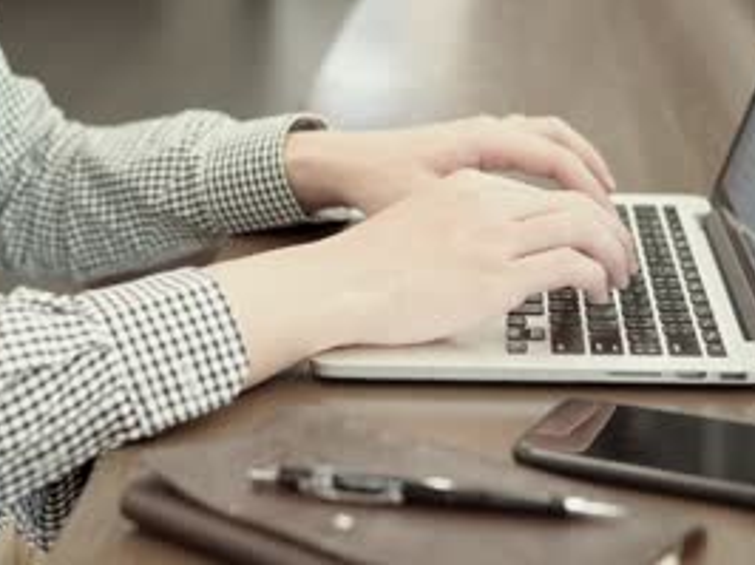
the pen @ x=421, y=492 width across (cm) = 1.0
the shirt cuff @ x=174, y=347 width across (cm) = 6.1
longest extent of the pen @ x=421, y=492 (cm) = 14.7
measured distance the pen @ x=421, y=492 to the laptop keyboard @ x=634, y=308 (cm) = 25.5
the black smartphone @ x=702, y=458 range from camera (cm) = 114.4
